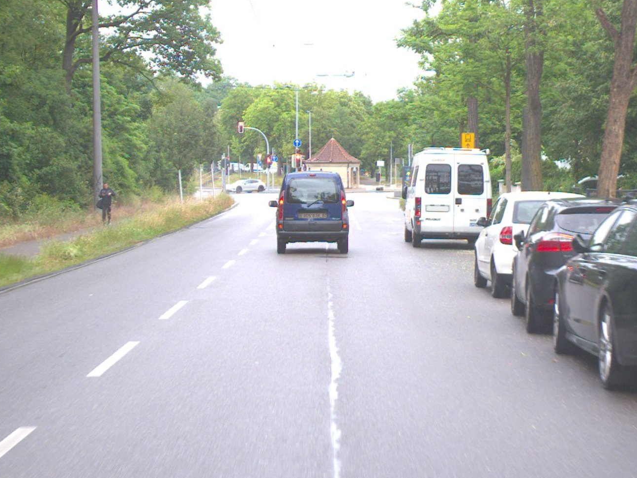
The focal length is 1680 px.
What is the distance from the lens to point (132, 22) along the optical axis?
255ft

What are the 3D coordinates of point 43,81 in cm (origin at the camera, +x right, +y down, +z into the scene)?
(-1210, -687, 7394)

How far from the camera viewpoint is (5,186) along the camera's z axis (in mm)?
59723

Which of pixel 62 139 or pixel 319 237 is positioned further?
pixel 62 139

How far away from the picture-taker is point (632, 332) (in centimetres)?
1210

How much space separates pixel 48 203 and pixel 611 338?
163ft

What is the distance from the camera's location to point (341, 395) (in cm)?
1219

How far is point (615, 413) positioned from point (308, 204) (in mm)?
25569

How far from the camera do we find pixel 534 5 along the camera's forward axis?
4115 cm

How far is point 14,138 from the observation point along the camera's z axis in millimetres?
62181

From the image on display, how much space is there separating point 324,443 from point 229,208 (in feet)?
226

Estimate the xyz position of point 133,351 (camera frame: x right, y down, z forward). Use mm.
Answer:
(-1702, 1028, 15537)

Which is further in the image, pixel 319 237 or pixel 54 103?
pixel 54 103

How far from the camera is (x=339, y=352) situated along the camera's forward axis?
15.6m

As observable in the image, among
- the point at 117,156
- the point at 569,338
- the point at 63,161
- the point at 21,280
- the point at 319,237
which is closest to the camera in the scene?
the point at 569,338

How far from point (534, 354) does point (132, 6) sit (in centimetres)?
6490

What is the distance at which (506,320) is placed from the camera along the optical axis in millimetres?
19572

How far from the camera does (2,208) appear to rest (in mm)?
54307

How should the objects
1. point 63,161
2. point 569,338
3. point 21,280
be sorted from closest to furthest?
point 569,338 < point 21,280 < point 63,161

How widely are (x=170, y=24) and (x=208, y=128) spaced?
10886 millimetres

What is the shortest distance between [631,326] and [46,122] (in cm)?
5301

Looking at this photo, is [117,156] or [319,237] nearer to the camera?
[319,237]

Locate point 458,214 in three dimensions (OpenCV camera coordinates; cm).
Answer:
(349, -60, 4191)
